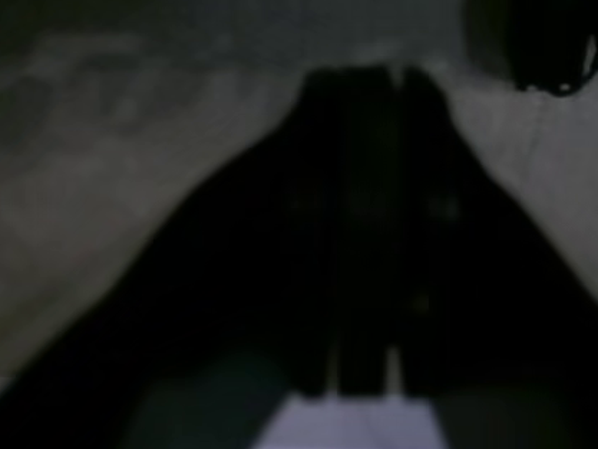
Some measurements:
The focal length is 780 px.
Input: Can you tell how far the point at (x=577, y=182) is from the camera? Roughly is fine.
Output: approximately 33 in
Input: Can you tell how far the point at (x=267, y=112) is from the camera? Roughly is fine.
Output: approximately 31 in
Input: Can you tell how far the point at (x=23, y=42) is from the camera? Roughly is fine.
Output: approximately 30 in
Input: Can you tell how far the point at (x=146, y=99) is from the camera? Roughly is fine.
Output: approximately 31 in
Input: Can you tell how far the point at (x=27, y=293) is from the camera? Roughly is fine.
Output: approximately 41 in
